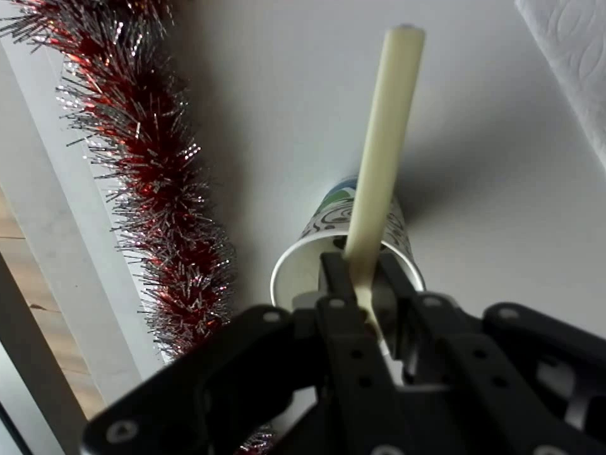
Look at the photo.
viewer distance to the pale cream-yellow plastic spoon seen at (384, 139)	5 in
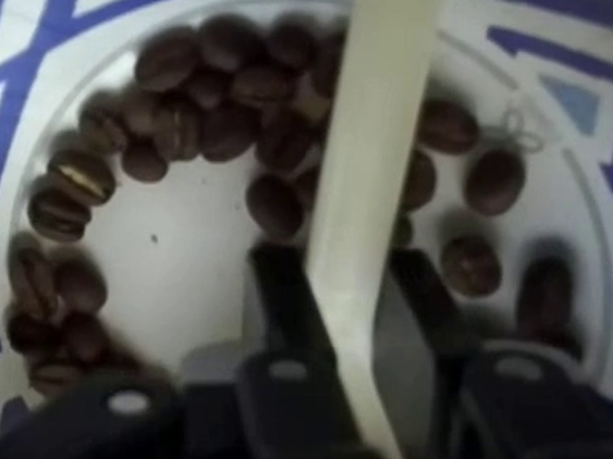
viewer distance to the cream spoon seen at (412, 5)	5 in
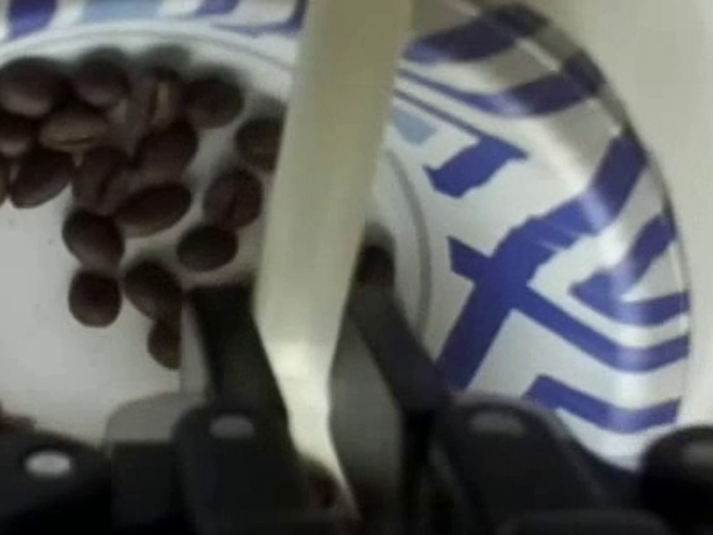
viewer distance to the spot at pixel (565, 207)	7 in
